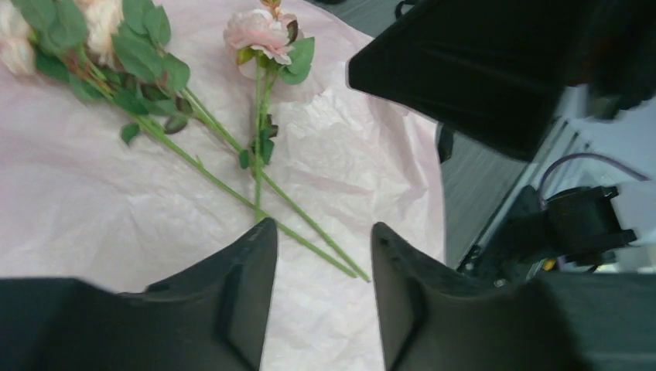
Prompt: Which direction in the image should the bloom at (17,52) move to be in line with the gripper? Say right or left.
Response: right

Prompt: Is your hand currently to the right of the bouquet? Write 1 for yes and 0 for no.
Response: 1

